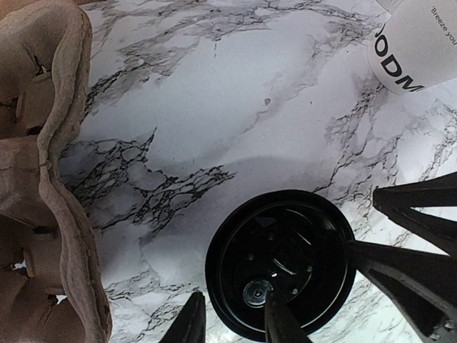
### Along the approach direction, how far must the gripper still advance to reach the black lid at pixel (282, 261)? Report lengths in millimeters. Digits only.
35

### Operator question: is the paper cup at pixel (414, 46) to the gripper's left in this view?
No.

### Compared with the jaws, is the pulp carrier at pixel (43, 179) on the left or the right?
left

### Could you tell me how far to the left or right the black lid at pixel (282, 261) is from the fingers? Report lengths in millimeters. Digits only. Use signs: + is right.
27

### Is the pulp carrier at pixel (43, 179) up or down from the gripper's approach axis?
up

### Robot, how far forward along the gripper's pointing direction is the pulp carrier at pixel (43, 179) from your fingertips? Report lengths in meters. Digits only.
0.014

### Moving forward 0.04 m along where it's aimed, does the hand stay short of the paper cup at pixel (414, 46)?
Yes.

